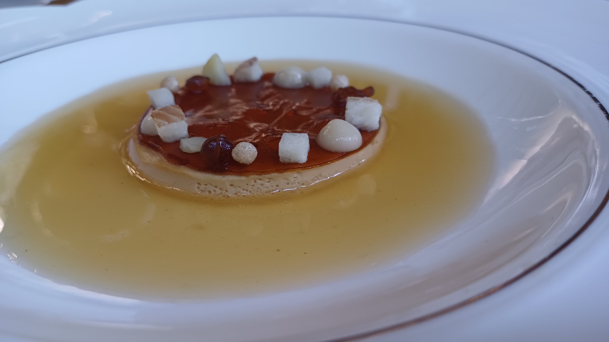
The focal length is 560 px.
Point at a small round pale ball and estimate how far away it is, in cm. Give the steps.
Location: (339, 137)
Edges: (317, 135), (361, 138)
Span in the image = sqrt((361 - 317)^2 + (138 - 135)^2) = 44 px
Real span ≈ 1.2 cm
Depth = focal length * real span / span in the image = 560 * 1.2 / 44 = 15.3 cm
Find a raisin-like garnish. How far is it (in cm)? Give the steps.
Location: (351, 94)
Edges: (333, 98), (374, 89)
Span in the image = sqrt((374 - 333)^2 + (98 - 89)^2) = 42 px
Real span ≈ 1.3 cm
Depth = focal length * real span / span in the image = 560 * 1.3 / 42 = 17.3 cm
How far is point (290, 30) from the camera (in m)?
0.227
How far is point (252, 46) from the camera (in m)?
0.227
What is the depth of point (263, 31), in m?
0.227
